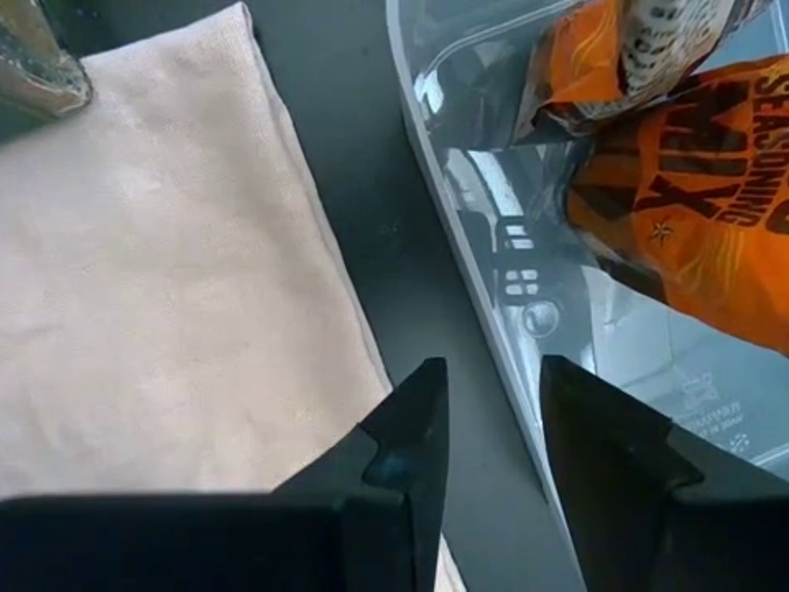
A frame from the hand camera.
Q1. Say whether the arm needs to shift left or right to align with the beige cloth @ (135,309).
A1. left

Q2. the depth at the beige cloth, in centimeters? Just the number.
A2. 15.3

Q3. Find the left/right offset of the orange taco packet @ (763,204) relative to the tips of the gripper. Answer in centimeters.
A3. right: 5.2

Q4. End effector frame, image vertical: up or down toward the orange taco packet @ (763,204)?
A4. up

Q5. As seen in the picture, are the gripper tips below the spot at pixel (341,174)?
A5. yes

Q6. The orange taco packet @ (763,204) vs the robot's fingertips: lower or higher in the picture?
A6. higher

